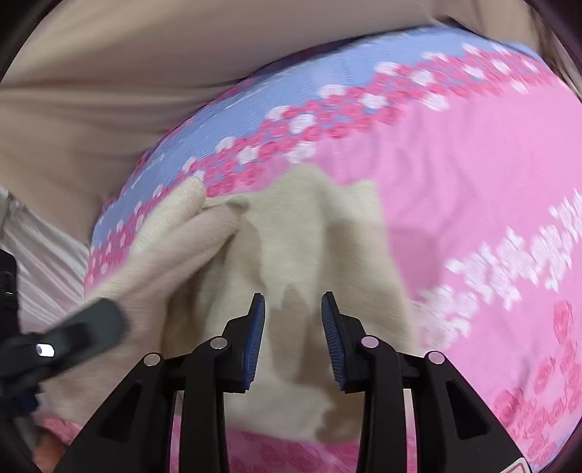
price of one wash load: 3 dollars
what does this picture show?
a black robot gripper is reaching toward a crumpled beige cloth lying on a pink and blue floral fabric.

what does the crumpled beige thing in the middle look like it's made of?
soft woven fabric

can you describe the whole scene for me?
a rumpled beige cloth sits on a bright pink fabric with white flowers and a blue border. more plain beige fabric runs along the top and left side. black gripper fingers poke in from the bottom of the view.

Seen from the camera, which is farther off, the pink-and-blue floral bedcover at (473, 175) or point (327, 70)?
point (327, 70)

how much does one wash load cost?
one wash load costs 3 dollars.

